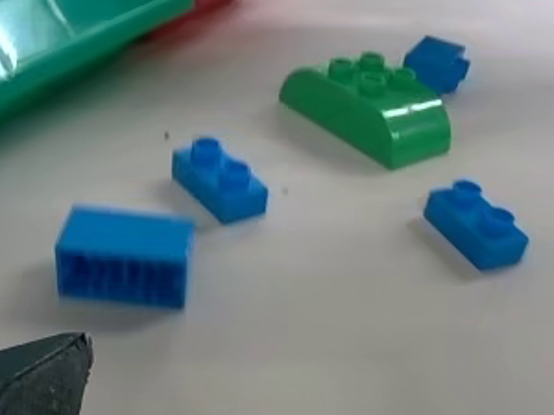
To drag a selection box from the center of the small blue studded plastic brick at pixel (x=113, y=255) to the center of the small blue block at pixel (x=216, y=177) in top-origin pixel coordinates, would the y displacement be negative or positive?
negative

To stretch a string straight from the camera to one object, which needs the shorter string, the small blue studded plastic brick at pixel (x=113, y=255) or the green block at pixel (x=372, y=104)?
the small blue studded plastic brick

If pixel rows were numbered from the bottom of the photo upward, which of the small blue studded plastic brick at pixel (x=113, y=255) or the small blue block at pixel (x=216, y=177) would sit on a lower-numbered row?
the small blue studded plastic brick

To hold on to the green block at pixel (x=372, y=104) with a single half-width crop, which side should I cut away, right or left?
left

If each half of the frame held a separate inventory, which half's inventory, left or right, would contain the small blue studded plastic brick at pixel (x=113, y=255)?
left

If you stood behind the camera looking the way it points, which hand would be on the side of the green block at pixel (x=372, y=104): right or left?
right

